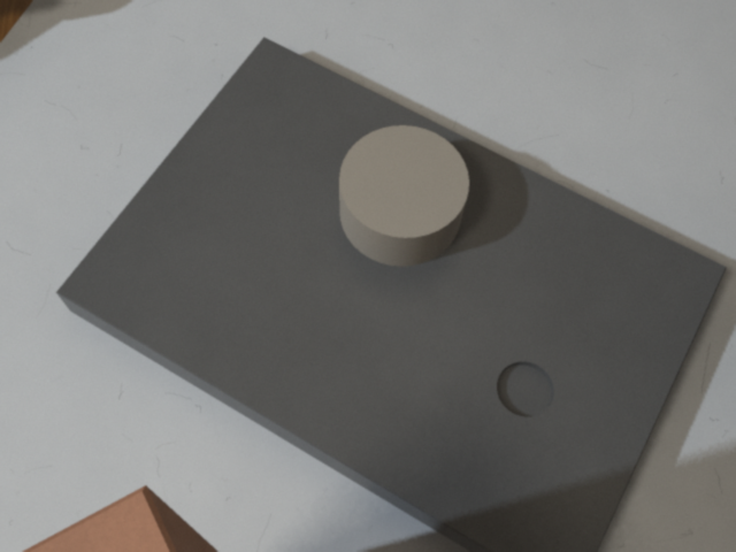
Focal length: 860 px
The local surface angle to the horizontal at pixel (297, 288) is 0 deg.
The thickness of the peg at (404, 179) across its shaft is 45 millimetres.
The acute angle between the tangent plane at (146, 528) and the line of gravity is 90 deg.
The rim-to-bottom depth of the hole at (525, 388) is 4 millimetres.
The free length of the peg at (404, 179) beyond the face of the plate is 23 millimetres.
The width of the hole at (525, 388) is 20 millimetres.
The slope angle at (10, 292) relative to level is 0 deg.
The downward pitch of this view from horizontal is 66 deg.
